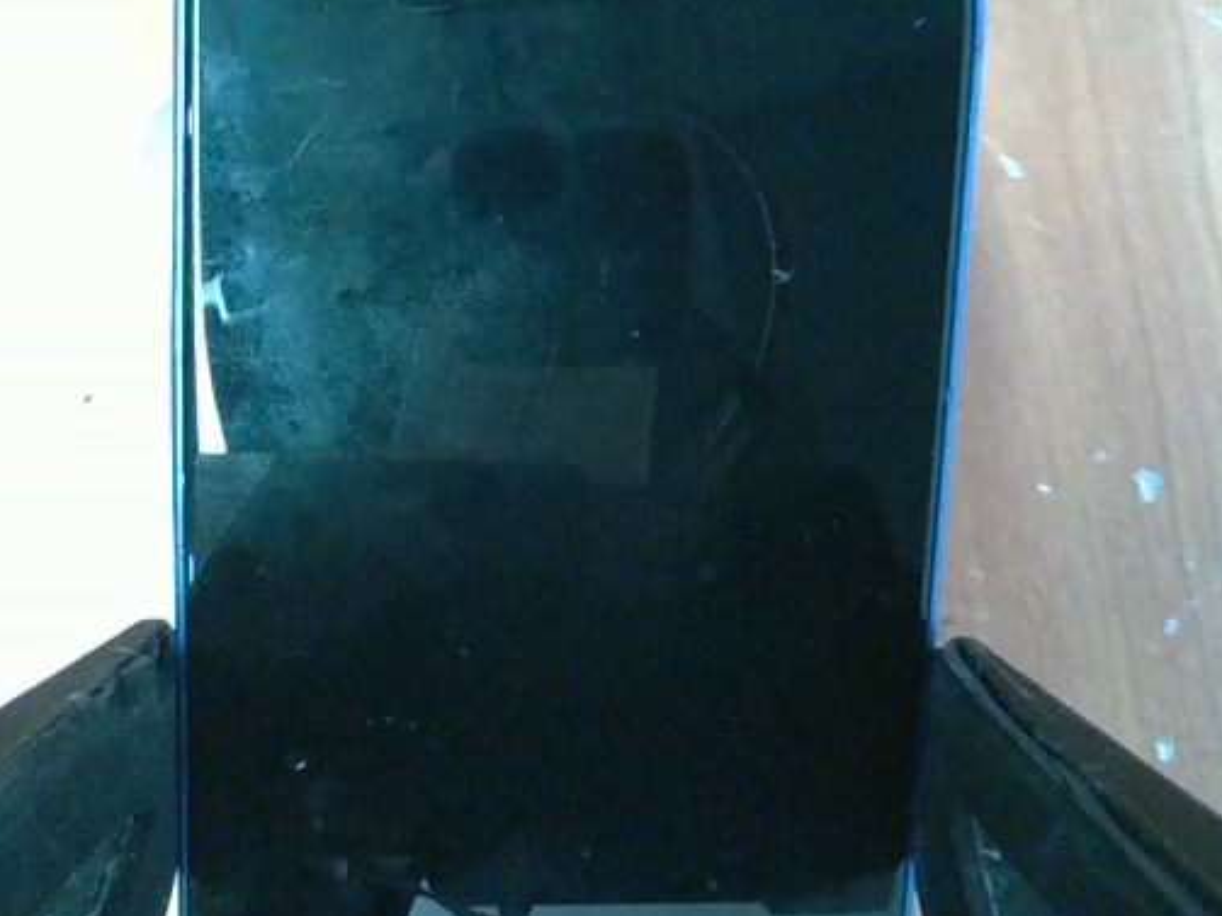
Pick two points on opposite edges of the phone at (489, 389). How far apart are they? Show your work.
Physical size ~ 6.9 cm
Edge pixels: (175, 387), (950, 394)
Size in pixels = sqrt((950 - 175)**2 + (394 - 387)**2) = 775 px
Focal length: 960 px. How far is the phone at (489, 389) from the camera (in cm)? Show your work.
Distance from the camera = focal length * physical size / size in pixels = 960 * 6.9 / 775 = 8.5 cm
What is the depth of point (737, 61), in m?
0.082
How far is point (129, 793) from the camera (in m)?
0.083
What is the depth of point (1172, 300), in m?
0.182
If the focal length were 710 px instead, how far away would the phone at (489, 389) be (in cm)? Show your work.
Distance from the camera = focal length * physical size / size in pixels = 710 * 6.9 / 775 = 6.3 cm
